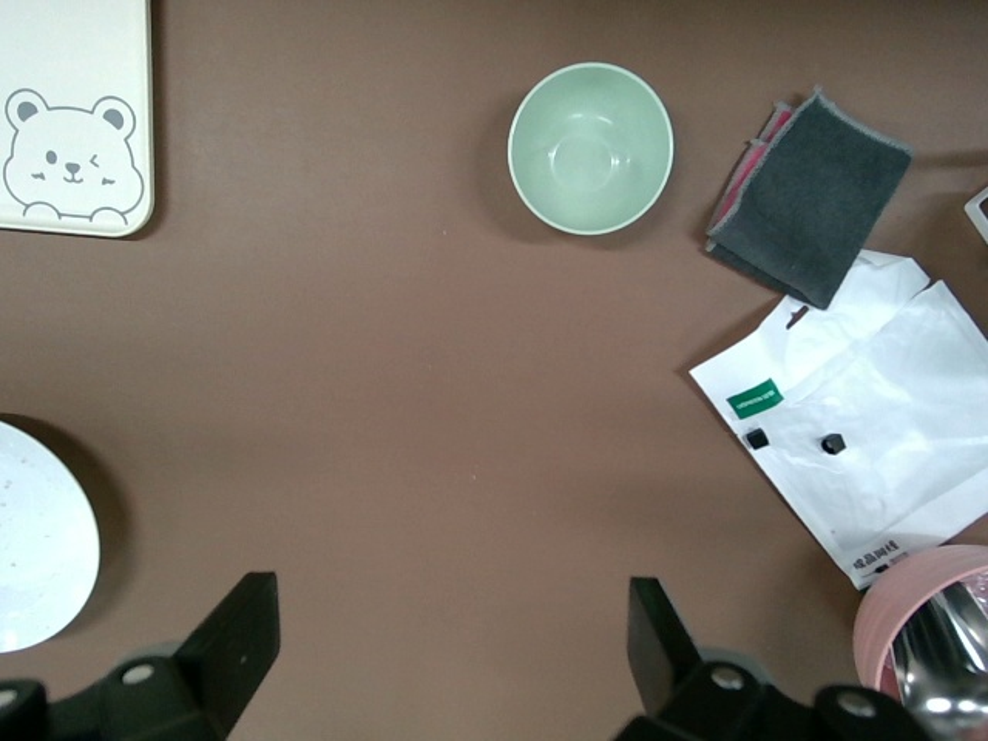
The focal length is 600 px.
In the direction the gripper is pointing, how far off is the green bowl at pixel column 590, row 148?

Around 33.8cm forward.

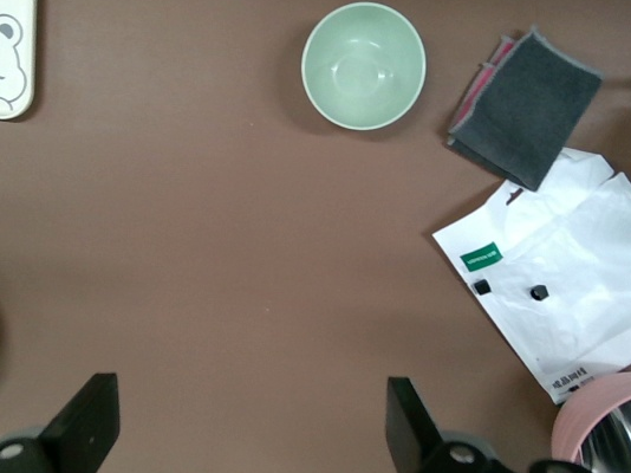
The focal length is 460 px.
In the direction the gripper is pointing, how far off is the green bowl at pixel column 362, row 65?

Around 34.7cm forward.

